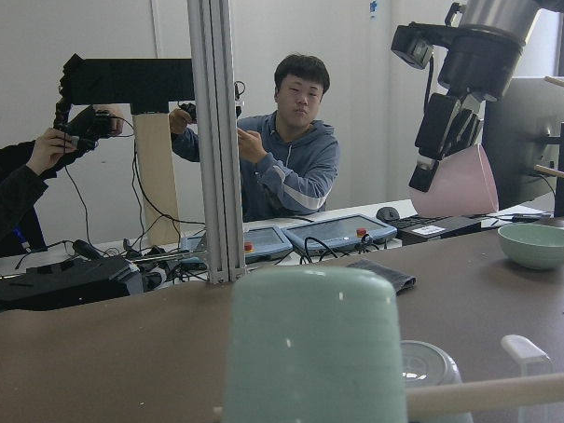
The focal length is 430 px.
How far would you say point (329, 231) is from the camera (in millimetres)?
1292

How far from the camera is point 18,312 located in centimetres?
67.9

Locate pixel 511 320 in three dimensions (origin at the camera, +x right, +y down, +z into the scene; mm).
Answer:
(328, 156, 621)

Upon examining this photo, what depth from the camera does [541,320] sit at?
0.615 meters

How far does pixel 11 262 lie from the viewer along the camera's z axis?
1227 millimetres

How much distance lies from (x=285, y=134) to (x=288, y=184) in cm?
23.5

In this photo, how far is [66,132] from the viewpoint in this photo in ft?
4.169

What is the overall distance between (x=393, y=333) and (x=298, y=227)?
1234mm

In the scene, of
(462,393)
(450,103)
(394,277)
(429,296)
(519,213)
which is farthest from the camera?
(519,213)

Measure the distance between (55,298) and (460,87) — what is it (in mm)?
692

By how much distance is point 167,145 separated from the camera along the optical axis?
4.188 ft

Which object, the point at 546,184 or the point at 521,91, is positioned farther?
the point at 546,184

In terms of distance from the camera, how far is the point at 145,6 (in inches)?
89.11

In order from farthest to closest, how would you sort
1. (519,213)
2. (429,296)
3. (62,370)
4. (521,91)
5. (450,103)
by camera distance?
(519,213) > (521,91) > (429,296) > (62,370) > (450,103)

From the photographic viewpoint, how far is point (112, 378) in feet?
1.713

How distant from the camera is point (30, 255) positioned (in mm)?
1279

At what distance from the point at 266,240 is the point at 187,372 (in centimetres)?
70.6

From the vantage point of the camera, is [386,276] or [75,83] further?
[75,83]

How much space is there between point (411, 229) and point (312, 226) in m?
0.305

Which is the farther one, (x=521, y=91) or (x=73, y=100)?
(x=73, y=100)

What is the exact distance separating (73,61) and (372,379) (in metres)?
1.256

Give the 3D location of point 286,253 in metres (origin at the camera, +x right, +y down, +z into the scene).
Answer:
(0.012, 0.114, 1.165)

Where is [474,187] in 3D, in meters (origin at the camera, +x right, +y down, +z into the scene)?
(0.195, -0.024, 0.439)
